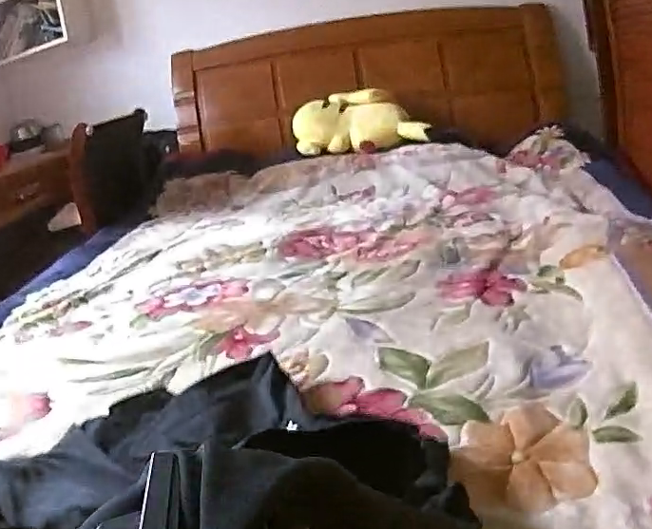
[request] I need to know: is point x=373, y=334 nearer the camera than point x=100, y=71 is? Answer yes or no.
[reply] yes
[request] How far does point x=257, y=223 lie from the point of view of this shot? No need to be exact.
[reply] 1.5 m from the camera.
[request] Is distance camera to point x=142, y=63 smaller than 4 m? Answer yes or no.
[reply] yes
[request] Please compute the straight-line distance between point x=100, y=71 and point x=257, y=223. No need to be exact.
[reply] Best guess: 1.3 m.
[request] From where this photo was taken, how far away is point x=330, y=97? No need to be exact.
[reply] Around 2.0 m.
